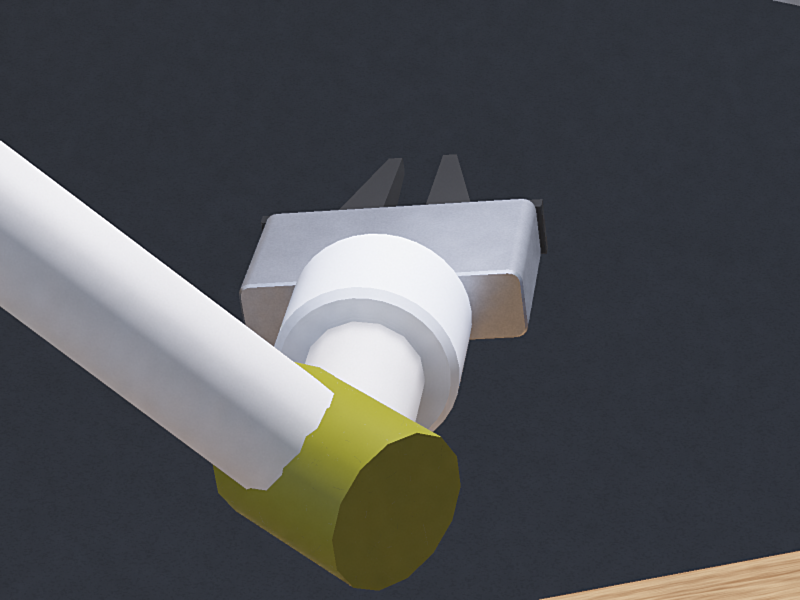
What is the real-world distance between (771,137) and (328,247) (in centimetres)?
267.3

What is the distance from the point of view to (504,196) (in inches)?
131.67

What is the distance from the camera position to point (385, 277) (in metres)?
0.948

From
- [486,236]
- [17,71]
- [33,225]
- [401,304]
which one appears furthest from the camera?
[17,71]

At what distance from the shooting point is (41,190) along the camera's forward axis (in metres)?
0.859

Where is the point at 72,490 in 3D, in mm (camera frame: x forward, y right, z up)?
(2598, -330, -192)

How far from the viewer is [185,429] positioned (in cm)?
87.1

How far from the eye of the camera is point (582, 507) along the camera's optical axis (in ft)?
8.634

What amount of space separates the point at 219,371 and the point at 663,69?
9.853ft

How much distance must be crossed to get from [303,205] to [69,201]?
95.05 inches

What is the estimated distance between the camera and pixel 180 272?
3.076m

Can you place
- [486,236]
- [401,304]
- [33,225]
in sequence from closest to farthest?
[33,225]
[401,304]
[486,236]

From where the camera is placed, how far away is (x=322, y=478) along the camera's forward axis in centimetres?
85.8

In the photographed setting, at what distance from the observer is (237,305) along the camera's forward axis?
9.859 ft

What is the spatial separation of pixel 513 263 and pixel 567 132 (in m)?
2.589

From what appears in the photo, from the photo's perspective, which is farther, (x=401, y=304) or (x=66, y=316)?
(x=401, y=304)

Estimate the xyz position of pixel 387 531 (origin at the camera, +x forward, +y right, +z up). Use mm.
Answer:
(872, -4, -78)

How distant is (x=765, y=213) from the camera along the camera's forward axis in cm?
334.7

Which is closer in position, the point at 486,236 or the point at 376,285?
the point at 376,285

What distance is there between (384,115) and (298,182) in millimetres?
276

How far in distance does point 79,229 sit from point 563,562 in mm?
1717

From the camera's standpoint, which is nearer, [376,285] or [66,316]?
[66,316]

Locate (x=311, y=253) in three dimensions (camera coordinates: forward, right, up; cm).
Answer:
(101.7, -3.5, 1.8)
